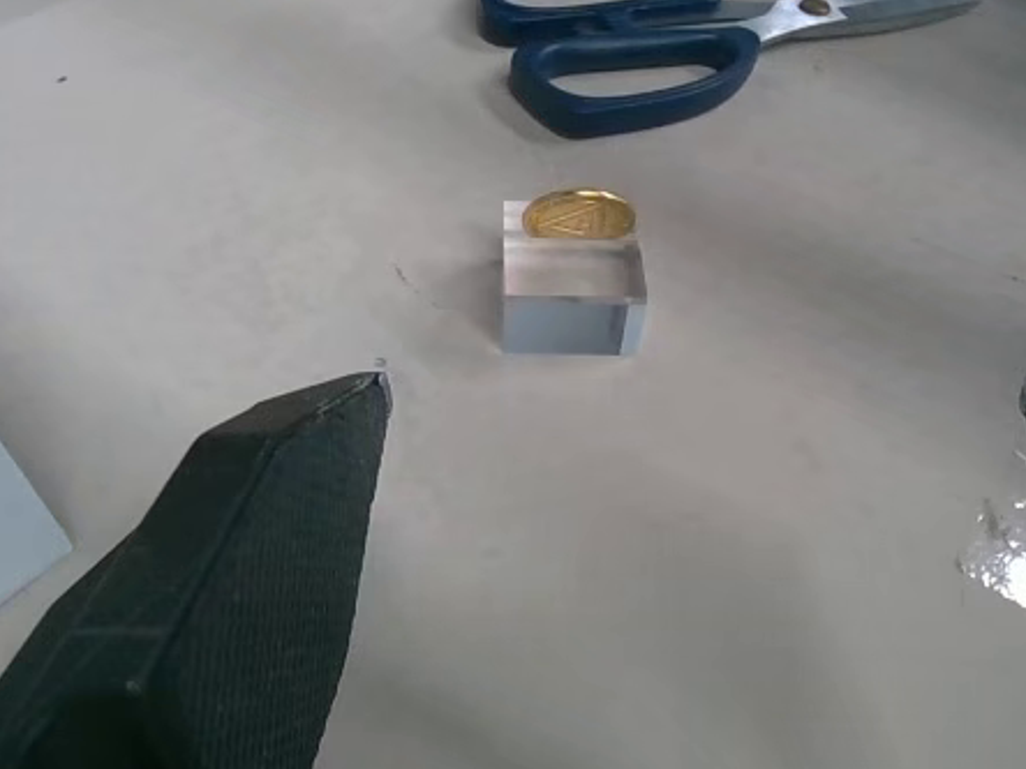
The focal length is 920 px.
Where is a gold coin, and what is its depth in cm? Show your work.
Pixel: (581, 215)
Endpoints: (523, 214), (634, 214)
Size in the image = 634 − 523 = 111 px
True size ≈ 2.5 cm
Depth = focal length × true size / size in the image = 920 × 2.5 / 111 = 20.7 cm
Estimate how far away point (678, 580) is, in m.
0.160
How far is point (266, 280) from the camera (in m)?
0.195
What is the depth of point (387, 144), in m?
0.229
